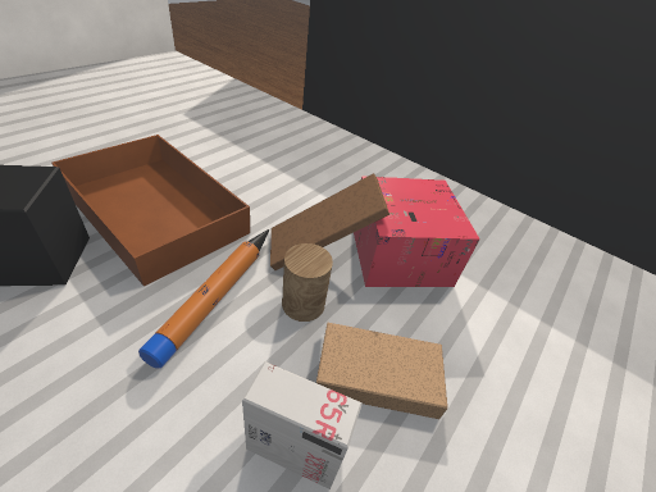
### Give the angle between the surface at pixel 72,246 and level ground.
About 90 deg.

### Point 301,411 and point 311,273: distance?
About 0.086 metres.

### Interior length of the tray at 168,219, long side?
About 0.135 metres.

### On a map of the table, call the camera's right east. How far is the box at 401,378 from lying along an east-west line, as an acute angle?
About 8 deg.

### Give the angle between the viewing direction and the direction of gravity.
About 48 deg.

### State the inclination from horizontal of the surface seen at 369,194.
About 37 deg.

